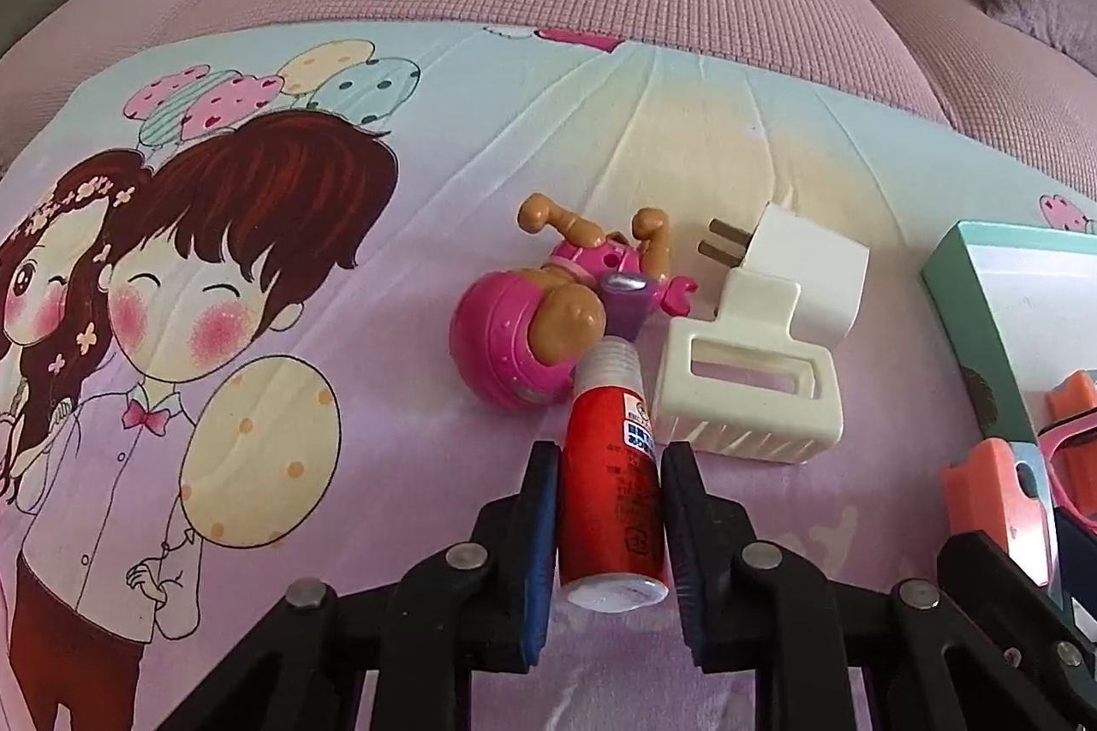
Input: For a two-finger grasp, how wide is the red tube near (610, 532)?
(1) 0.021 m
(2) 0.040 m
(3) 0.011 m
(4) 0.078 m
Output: 1
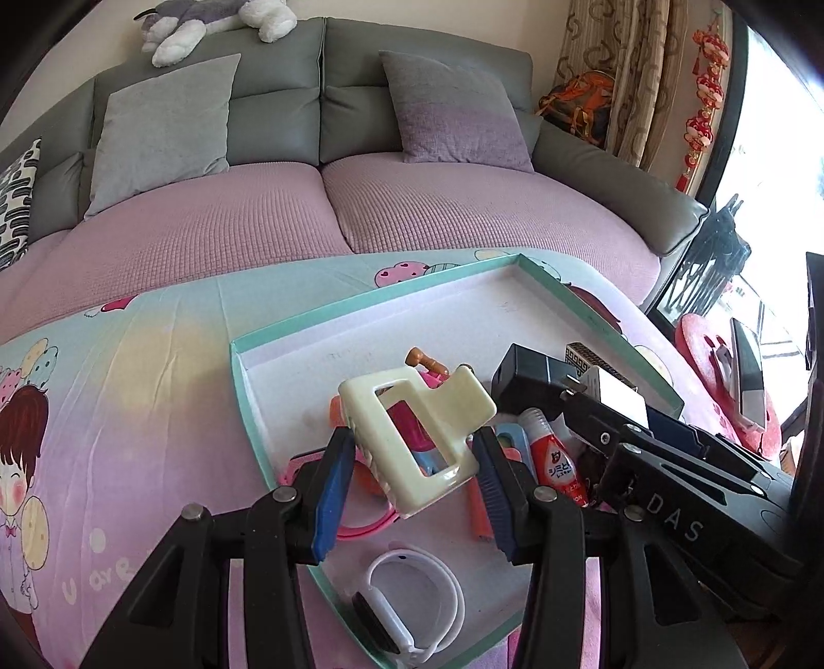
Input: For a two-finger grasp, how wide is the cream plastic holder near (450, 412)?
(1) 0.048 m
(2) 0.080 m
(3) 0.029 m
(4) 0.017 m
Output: 1
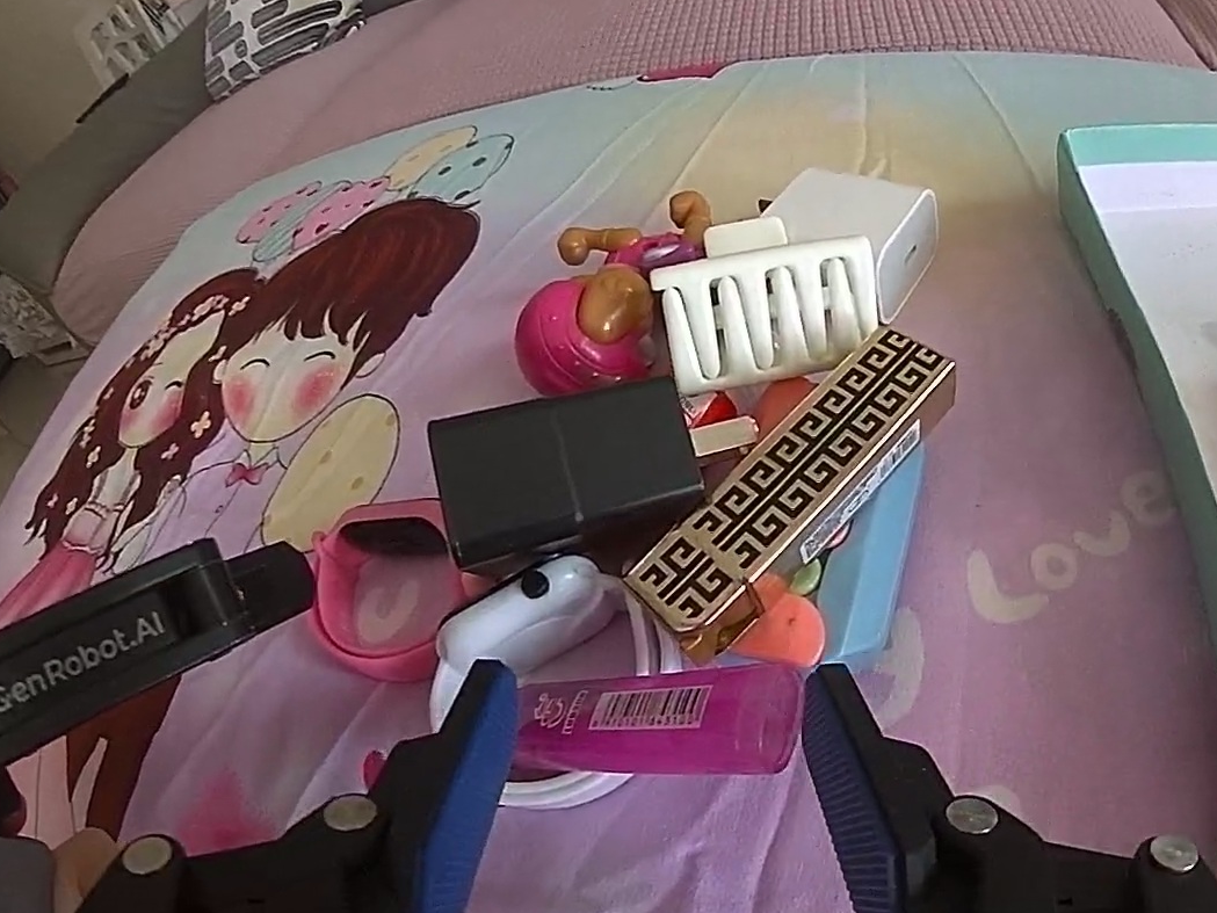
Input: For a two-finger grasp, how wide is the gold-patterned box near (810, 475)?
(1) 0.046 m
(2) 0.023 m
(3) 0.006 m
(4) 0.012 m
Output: 2
